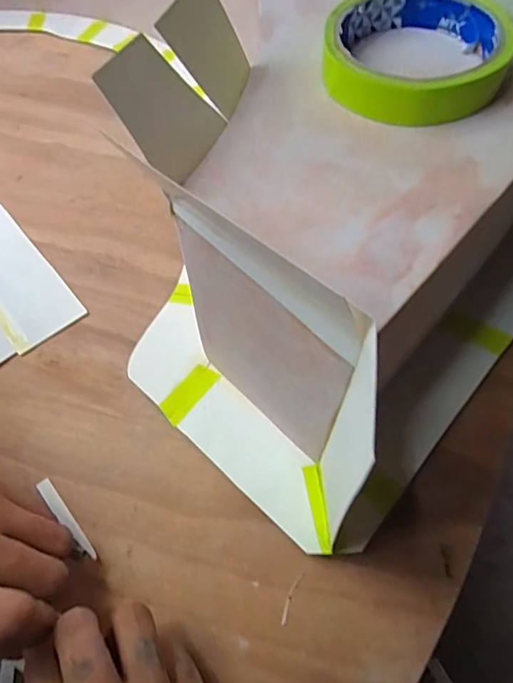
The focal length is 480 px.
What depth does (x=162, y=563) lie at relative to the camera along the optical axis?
10.32 inches

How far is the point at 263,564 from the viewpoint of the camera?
0.259m

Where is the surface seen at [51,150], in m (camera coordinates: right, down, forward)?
(-0.190, -0.176, 0.453)

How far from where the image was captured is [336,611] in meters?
0.245

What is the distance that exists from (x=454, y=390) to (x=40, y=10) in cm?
62.4

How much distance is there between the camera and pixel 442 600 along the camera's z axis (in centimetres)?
24.5

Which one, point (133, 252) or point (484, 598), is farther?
point (484, 598)

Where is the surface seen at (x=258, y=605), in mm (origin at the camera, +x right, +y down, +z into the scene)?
(1, 140, 249)

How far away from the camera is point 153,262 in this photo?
0.376m

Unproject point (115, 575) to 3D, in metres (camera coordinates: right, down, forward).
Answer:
(-0.078, 0.130, 0.260)

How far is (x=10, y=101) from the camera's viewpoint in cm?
49.9

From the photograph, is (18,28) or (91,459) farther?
(18,28)

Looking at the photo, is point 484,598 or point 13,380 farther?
point 484,598

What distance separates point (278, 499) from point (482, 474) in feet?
0.394

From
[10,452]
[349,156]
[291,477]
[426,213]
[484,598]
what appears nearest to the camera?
[426,213]

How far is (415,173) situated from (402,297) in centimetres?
6.7

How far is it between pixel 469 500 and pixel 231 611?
14.5 centimetres

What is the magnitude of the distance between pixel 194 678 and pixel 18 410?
0.647 feet

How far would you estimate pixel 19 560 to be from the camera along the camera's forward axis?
0.213 m

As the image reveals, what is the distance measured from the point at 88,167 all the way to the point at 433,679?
0.553 metres

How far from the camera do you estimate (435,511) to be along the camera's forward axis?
0.266 meters

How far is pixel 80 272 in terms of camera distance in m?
0.376

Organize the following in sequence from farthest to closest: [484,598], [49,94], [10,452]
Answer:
[49,94] → [484,598] → [10,452]
